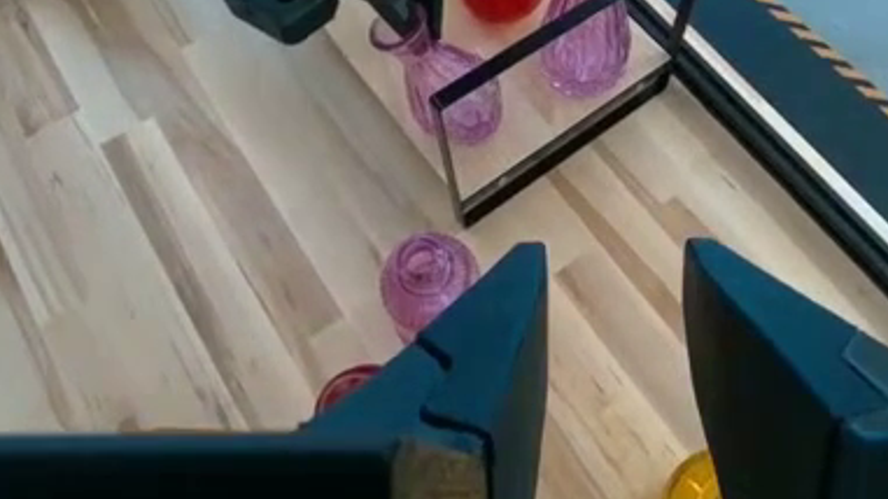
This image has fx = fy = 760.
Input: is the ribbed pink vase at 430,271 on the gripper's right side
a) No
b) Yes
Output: a) No
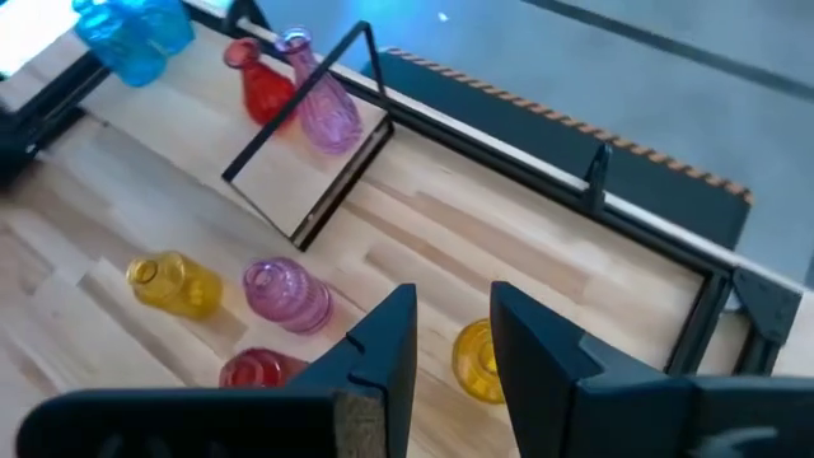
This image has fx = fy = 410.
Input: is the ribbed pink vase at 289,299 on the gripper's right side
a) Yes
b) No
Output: b) No
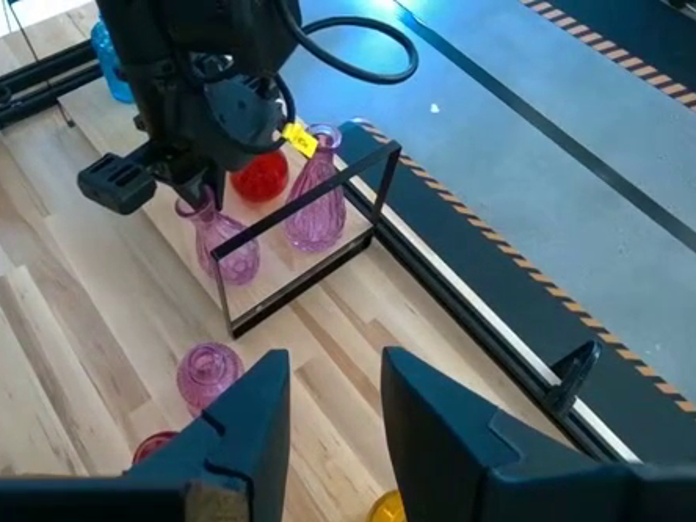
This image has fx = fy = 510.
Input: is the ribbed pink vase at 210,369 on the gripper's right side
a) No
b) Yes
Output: a) No
